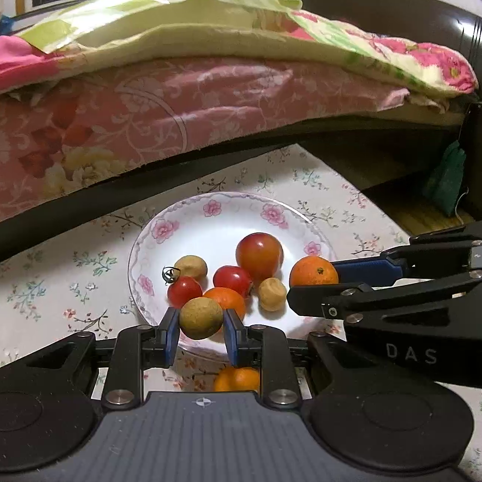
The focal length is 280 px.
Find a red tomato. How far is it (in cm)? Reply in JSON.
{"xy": [235, 278], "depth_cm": 21.6}
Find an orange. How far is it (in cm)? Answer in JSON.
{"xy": [312, 270], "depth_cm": 15.5}
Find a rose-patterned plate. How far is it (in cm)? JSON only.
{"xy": [207, 225], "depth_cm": 28.8}
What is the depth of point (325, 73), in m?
0.327
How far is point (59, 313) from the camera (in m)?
0.228
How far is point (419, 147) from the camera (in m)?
0.616
